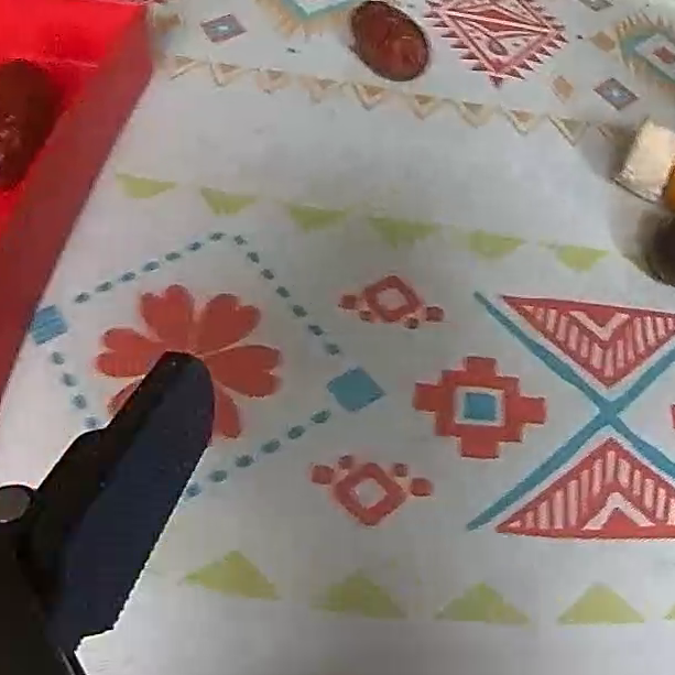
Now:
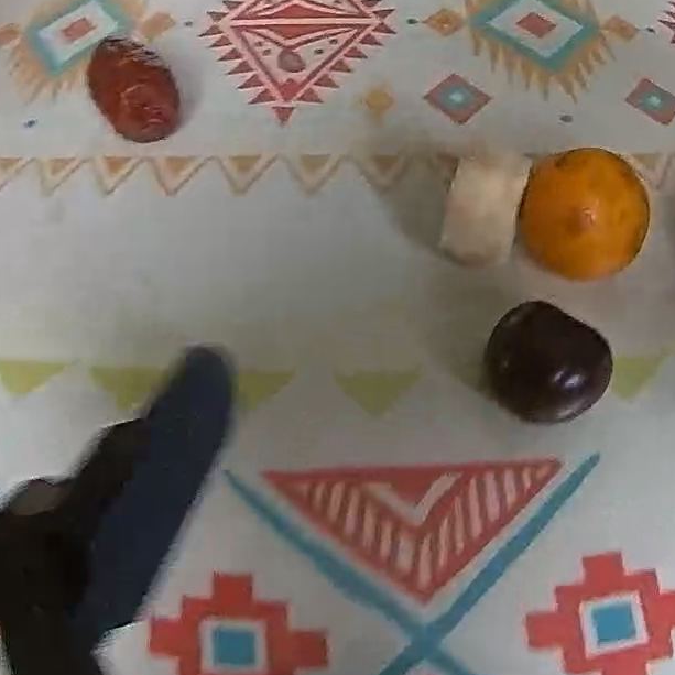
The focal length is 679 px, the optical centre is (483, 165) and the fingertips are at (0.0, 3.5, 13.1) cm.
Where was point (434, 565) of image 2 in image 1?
[615, 366]
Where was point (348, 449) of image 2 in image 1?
[559, 289]
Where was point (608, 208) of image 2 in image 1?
out of view
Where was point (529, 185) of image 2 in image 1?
out of view
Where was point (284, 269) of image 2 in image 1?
[510, 177]
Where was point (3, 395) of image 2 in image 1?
[290, 229]
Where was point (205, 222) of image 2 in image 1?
[449, 140]
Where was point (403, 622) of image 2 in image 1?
[595, 399]
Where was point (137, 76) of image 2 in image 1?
[407, 31]
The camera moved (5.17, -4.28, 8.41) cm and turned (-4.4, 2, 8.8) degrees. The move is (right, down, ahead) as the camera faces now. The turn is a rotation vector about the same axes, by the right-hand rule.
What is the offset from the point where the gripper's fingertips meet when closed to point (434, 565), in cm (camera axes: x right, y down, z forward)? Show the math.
In image 1: (615, 366)
Lens distortion: too large to triangulate
Depth ≈ 12.3 cm
Right of the camera ≈ -1.0 cm
Down from the camera ≈ 8.3 cm
Offset = (right, down, depth) - fingertips = (-1.0, 8.3, 12.3) - (0.0, 3.5, 13.1) = (-1.0, 4.8, -0.8) cm
Between the fingers? no
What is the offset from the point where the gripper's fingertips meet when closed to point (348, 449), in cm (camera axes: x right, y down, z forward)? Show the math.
In image 1: (559, 289)
Lens distortion: too large to triangulate
Depth ≈ 13.9 cm
Right of the camera ≈ -3.0 cm
Down from the camera ≈ 6.3 cm
Offset = (right, down, depth) - fingertips = (-3.0, 6.3, 13.9) - (0.0, 3.5, 13.1) = (-3.0, 2.8, 0.8) cm
Between the fingers? no
